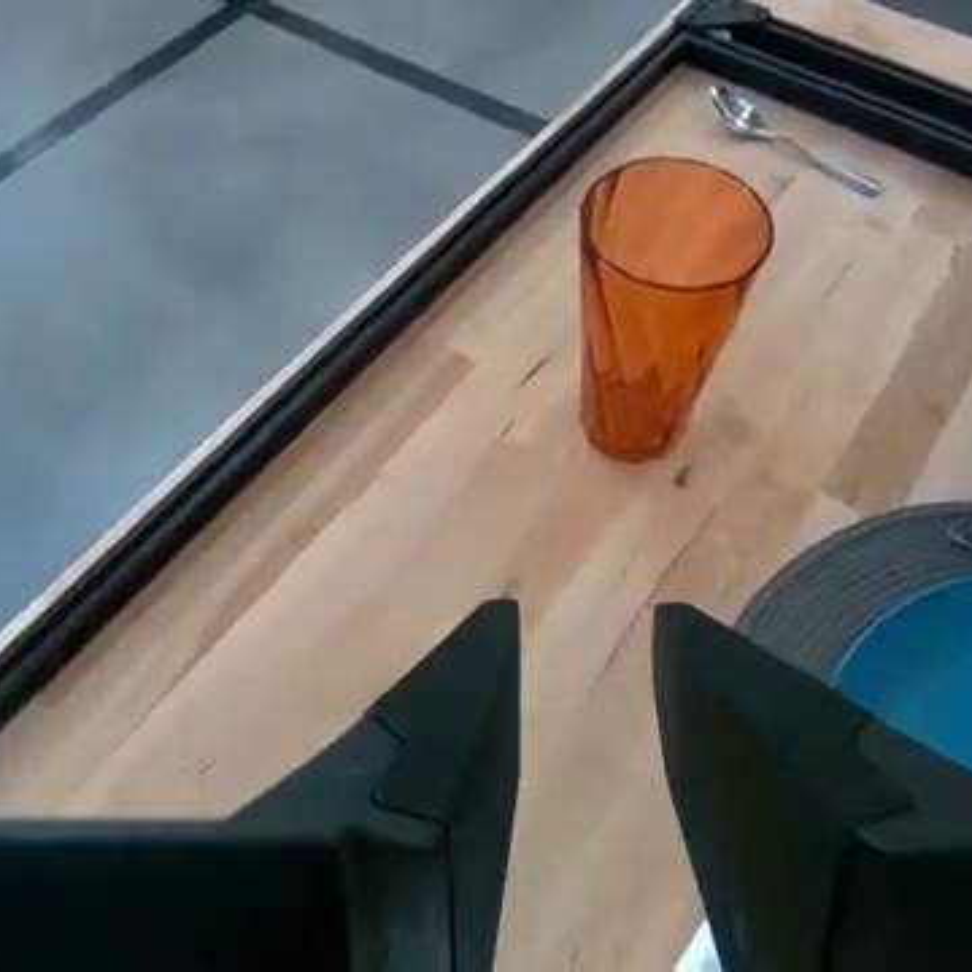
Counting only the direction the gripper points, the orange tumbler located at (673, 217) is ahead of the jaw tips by 38.0 cm.
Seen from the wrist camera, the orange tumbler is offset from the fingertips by 7.7 cm to the right.
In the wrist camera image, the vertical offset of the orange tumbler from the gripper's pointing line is 3.6 cm up.
